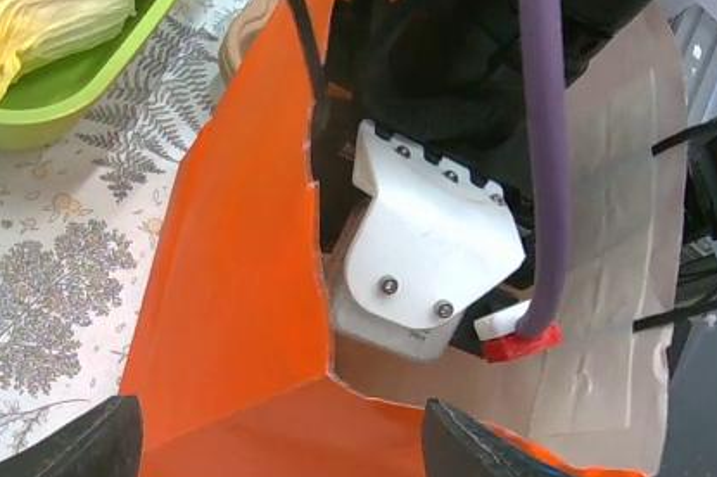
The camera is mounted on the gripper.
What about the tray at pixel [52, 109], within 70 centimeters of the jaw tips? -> yes
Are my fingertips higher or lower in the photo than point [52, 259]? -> lower
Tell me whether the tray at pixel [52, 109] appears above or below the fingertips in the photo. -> above
